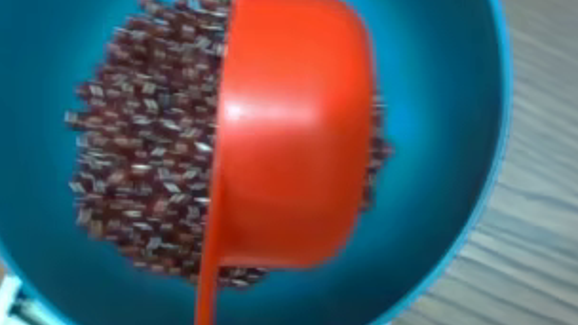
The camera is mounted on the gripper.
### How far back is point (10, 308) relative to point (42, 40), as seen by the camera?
approx. 5.0 centimetres

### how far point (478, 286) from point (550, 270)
approx. 2.9 centimetres

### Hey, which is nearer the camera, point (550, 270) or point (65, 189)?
point (65, 189)

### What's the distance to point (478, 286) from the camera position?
approx. 26.6 centimetres

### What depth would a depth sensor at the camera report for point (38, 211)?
approx. 20.4 centimetres

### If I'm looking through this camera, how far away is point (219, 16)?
approx. 23.8 centimetres

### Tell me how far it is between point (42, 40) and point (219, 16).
approx. 6.7 centimetres

